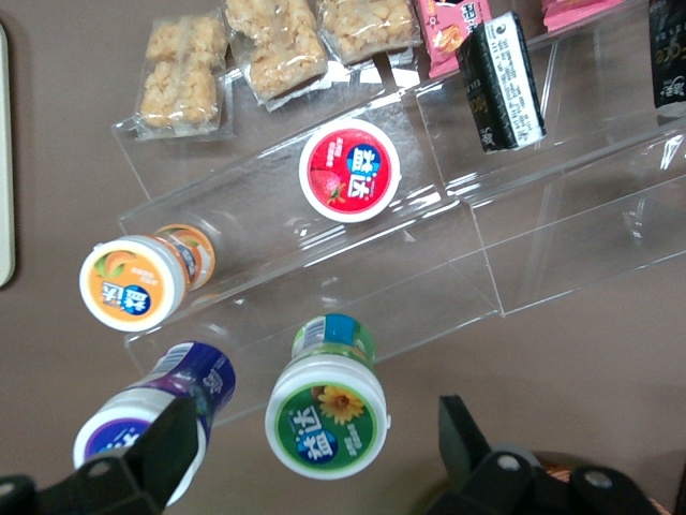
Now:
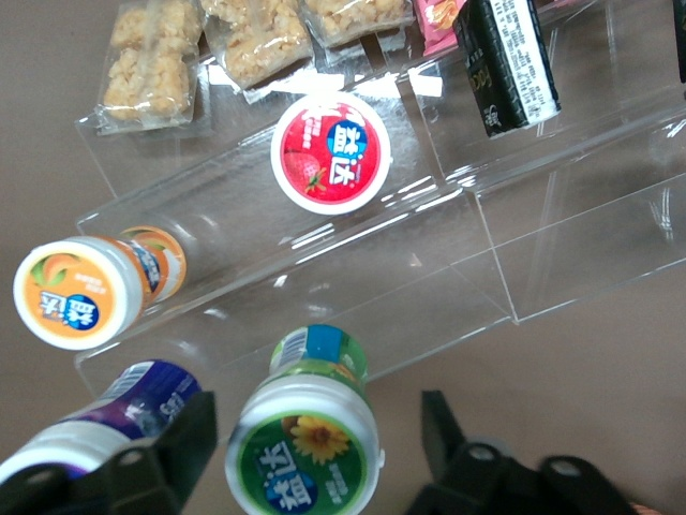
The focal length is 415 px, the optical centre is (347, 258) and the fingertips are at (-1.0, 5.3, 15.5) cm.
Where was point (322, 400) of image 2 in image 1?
[341, 374]
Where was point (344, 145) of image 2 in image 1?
[361, 165]
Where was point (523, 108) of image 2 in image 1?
[513, 133]
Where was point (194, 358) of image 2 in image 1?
[226, 341]
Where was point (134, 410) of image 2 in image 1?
[183, 381]
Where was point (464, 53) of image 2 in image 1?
[465, 78]
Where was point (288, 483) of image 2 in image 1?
[315, 438]
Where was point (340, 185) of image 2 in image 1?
[356, 198]
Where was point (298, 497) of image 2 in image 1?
[322, 449]
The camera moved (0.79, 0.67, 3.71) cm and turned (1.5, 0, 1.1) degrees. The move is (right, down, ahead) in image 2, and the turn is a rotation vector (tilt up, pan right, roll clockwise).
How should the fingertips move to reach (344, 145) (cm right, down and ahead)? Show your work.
Match in image 1: (361, 165)
Lens distortion: small
Without the rotation = (361, 165) rotated by (-1.5, 0, -1.1) degrees = (359, 176)
Parallax in y = 176 − 145 = 31 px
Pixels from centre = 176 − 258 = -82 px
Depth = (focal length × move down − pixels from centre × move ahead) ÷ parallax = (415 × 0.67 − (-82) × 3.71) ÷ 31 = (278.05 − (-304.22)) ÷ 31 = 582.27 ÷ 31 = 18.8 cm
Right of the camera = (x − centre x) × depth ÷ focal length = (344 − 347) × 18.8 ÷ 415 = -0.1 cm
Down from the camera = (y − centre y) × depth ÷ focal length = (145 − 258) × 18.8 ÷ 415 = -5.1 cm
From the fingertips = (right, down, depth) − fingertips = (-0.1, -5.1, 18.8) − (-1.0, 5.3, 15.5) = (0.9, -10.4, 3.3) cm
Between the fingers? no
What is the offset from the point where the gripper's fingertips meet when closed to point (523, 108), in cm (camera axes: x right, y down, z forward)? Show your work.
Match in image 1: (513, 133)
Lens distortion: small
Without the rotation = (513, 133) rotated by (-1.5, 0, -1.1) degrees = (509, 142)
Parallax in y = 142 − 108 = 34 px
Pixels from centre = 142 − 258 = -116 px
Depth = (focal length × move down − pixels from centre × move ahead) ÷ parallax = (415 × 0.67 − (-116) × 3.71) ÷ 34 = (278.05 − (-430.36)) ÷ 34 = 708.41 ÷ 34 = 20.8 cm
Right of the camera = (x − centre x) × depth ÷ focal length = (523 − 347) × 20.8 ÷ 415 = 8.8 cm
Down from the camera = (y − centre y) × depth ÷ focal length = (108 − 258) × 20.8 ÷ 415 = -7.5 cm
From the fingertips = (right, down, depth) − fingertips = (8.8, -7.5, 20.8) − (-1.0, 5.3, 15.5) = (9.8, -12.8, 5.3) cm
Between the fingers? no
